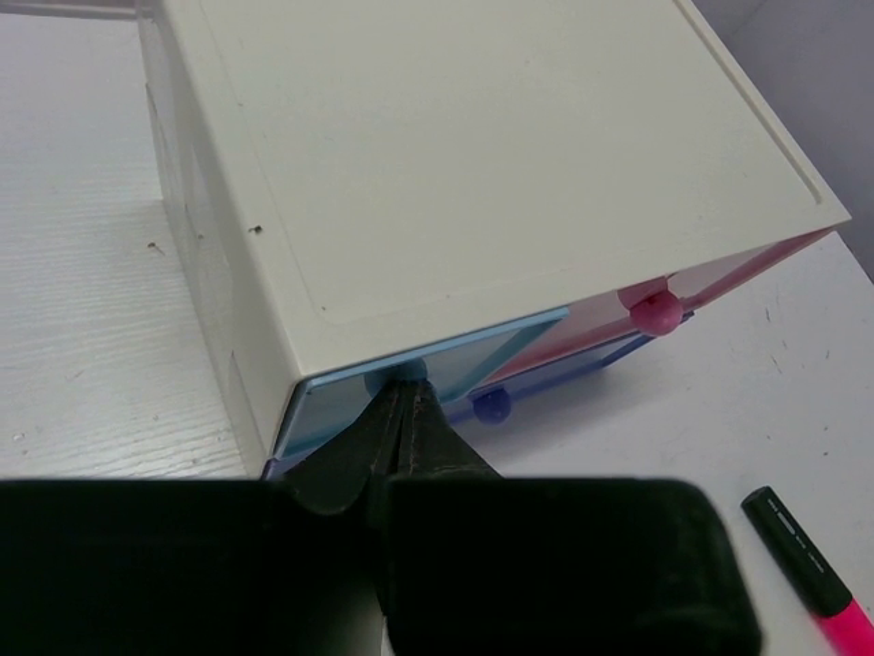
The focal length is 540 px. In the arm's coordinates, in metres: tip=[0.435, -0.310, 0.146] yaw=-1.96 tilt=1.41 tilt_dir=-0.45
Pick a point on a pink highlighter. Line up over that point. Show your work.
Pink highlighter: pixel (821, 588)
Where the gripper would land: (407, 393)
Offset right in the image ≈ 0.295 m
Offset up in the image ≈ -0.035 m
Image right, in the arm's axes = (cos(yaw), sin(yaw)) = (cos(-1.96), sin(-1.96)) = (-0.379, -0.925)
Image up, in the arm's axes = (-sin(yaw), cos(yaw)) = (0.925, -0.379)
Move = offset right × image right + offset up × image up = 0.295 × (-0.379, -0.925) + (-0.035) × (0.925, -0.379) = (-0.144, -0.260) m
Goal = tip + move = (0.435, -0.310) + (-0.144, -0.260) = (0.291, -0.570) m
Distance to move = √((-0.144)² + (-0.260)²) = 0.297 m
Lined up to begin with (within 0.02 m)? 0.297 ≥ 0.02, so no
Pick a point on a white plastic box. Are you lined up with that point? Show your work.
White plastic box: pixel (447, 187)
Where the gripper would land: (407, 393)
Offset right in the image ≈ 0.000 m
Offset up in the image ≈ 0.048 m
Image right, in the arm's axes = (cos(yaw), sin(yaw)) = (cos(-1.96), sin(-1.96)) = (-0.379, -0.925)
Image up, in the arm's axes = (-sin(yaw), cos(yaw)) = (0.925, -0.379)
Move = offset right × image right + offset up × image up = 0.000 × (-0.379, -0.925) + 0.048 × (0.925, -0.379) = (0.044, -0.018) m
Goal = tip + move = (0.435, -0.310) + (0.044, -0.018) = (0.479, -0.328) m
Distance to move = √(0.044² + (-0.018)²) = 0.048 m
Lined up (within 0.02 m)? 0.048 ≥ 0.02, so no
